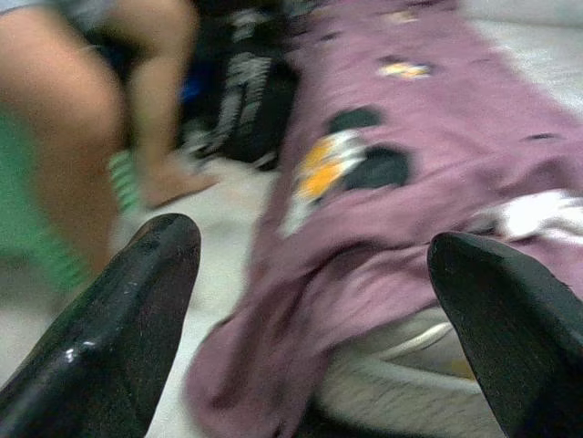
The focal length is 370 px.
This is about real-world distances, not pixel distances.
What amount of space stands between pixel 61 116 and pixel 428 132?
500 millimetres

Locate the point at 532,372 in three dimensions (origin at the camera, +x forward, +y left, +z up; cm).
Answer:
(6.4, -4.2, -2.7)

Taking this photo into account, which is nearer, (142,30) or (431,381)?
(431,381)

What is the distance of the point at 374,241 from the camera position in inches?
13.59

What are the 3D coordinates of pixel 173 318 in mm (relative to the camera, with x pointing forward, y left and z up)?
(83, 27, -23)

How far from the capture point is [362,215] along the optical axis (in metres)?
0.35

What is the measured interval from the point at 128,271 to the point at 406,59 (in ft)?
3.02

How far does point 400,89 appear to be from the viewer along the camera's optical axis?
0.69 metres

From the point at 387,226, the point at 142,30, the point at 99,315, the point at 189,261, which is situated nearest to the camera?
the point at 99,315

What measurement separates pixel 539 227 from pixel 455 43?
781 millimetres

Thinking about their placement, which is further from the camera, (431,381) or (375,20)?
(375,20)

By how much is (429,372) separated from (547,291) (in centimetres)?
33.4

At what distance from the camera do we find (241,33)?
1145 mm

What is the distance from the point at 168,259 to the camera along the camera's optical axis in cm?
7.8

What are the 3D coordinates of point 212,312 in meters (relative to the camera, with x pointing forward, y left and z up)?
(0.817, 0.179, -0.211)

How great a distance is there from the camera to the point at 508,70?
2.766 ft

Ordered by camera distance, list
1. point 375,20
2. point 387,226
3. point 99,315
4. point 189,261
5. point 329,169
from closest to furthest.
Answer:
point 99,315 < point 189,261 < point 387,226 < point 329,169 < point 375,20

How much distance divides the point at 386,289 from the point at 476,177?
0.481 feet

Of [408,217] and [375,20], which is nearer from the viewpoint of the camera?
[408,217]

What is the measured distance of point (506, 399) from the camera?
0.07 m

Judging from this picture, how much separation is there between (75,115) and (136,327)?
1.627 feet

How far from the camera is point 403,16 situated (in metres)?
1.18

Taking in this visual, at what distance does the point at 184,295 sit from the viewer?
0.09 metres
